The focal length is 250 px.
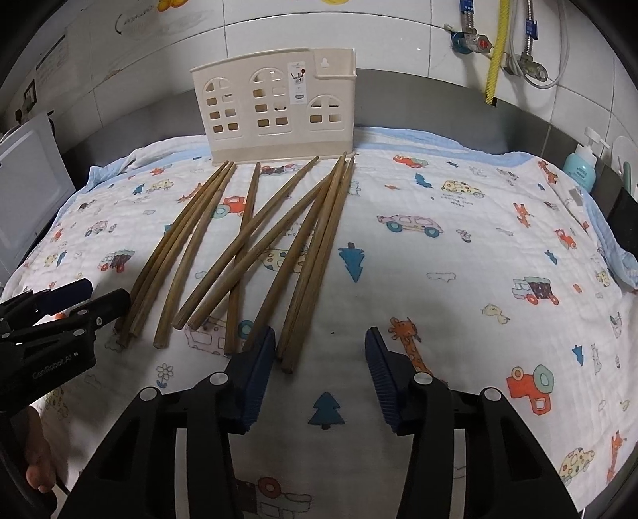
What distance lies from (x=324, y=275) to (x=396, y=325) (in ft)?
0.182

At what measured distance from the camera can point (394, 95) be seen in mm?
302

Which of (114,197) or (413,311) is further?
(114,197)

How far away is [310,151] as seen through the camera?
274 millimetres

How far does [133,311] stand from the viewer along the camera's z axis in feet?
0.457

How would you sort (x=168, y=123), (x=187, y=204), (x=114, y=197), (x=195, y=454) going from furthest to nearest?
(x=168, y=123) → (x=114, y=197) → (x=187, y=204) → (x=195, y=454)

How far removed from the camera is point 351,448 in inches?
3.61

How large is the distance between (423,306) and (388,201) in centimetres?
11.3

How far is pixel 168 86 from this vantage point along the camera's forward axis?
0.283m

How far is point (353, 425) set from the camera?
0.325 feet

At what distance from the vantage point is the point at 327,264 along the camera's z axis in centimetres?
16.4

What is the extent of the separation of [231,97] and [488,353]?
336 millimetres

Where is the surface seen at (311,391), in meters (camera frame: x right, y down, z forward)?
(-0.003, 0.059, 0.112)

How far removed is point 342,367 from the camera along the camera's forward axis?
119 millimetres

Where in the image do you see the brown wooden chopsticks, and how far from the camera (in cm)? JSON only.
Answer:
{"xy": [255, 248], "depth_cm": 17.0}

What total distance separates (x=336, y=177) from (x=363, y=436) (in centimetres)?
22.0

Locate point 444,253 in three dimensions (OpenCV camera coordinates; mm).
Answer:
(96, -14, 169)

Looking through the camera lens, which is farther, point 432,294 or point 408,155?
point 408,155
